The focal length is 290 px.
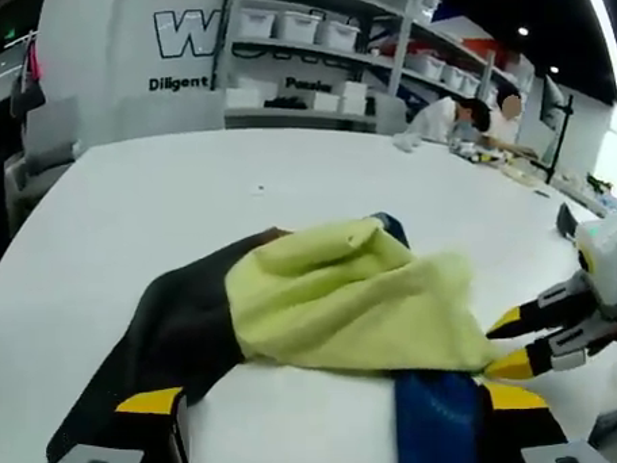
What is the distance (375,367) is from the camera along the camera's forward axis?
204 mm

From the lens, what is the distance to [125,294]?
0.248m

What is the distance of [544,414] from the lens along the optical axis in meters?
0.053

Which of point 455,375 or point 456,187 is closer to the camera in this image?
point 455,375

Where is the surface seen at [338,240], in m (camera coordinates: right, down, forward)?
(0.028, 0.008, 0.263)

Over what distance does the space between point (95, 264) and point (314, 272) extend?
0.268 meters

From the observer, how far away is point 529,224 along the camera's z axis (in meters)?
0.590

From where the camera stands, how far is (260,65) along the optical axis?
233.6 centimetres

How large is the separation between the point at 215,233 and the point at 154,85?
7.823ft

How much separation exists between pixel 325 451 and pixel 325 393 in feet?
0.156

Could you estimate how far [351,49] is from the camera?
208.6cm

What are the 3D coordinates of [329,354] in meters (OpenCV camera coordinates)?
(0.015, 0.095, 0.210)

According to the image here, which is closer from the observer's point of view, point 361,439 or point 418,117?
point 361,439

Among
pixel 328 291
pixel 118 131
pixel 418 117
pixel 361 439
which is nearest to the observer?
pixel 361 439

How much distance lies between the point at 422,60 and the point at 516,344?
122.08 inches

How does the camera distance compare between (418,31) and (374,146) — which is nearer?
(374,146)

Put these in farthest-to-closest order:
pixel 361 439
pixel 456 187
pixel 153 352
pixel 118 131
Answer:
pixel 118 131 → pixel 456 187 → pixel 153 352 → pixel 361 439

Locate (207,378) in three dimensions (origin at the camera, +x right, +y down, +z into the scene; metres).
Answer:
(-0.078, 0.106, 0.184)

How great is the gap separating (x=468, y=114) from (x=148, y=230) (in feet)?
6.549

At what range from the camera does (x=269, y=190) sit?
51.0 centimetres

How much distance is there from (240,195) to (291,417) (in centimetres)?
37.4

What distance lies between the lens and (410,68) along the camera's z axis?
8.557 feet

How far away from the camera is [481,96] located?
299.1cm
